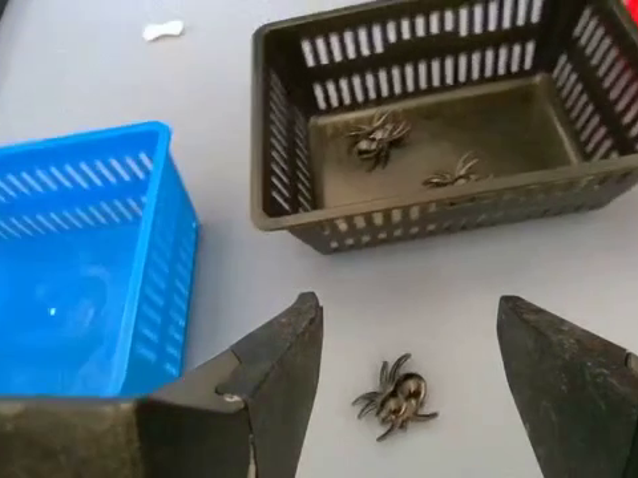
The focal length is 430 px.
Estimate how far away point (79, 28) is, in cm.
32.1
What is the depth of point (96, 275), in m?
0.21
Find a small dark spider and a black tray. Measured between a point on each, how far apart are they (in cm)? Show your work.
Small dark spider: pixel (394, 397), depth ≈ 16.8 cm
Black tray: pixel (461, 133), depth ≈ 22.3 cm
Gap across the image ≈ 12.4 cm
Depth gap = 22.3 - 16.8 = 5.5 cm
Straight-line distance = √(gap across the image² + depth gap²) = √(12.4² + 5.5²) = 13.6 cm
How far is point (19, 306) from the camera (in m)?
0.21
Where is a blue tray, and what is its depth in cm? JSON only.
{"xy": [51, 252], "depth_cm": 22.4}
